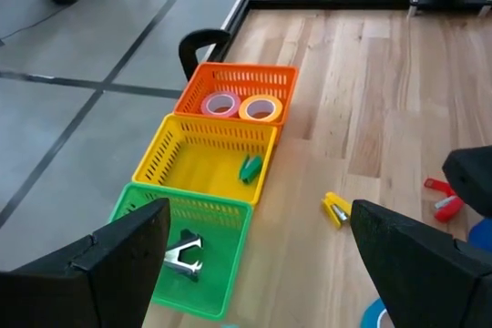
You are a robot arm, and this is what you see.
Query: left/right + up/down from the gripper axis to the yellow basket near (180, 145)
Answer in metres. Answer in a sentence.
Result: It's 0.09 metres to the left and 0.06 metres down in the gripper's frame.
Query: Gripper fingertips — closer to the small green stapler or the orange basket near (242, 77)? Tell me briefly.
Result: The small green stapler — that one's closer.
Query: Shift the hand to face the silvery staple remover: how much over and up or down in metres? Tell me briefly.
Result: Translate 0.08 metres to the left and 0.15 metres down.
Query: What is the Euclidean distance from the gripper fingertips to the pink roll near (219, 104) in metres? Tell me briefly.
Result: roughly 0.36 metres
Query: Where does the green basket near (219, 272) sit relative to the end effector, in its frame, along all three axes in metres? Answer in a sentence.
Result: That's 0.03 metres to the left, 0.16 metres down and 0.17 metres forward.
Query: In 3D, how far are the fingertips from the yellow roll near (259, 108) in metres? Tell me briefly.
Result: Something like 0.34 metres.
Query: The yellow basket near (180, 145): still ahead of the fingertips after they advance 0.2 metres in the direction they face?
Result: yes
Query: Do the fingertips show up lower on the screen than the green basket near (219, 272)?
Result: No.
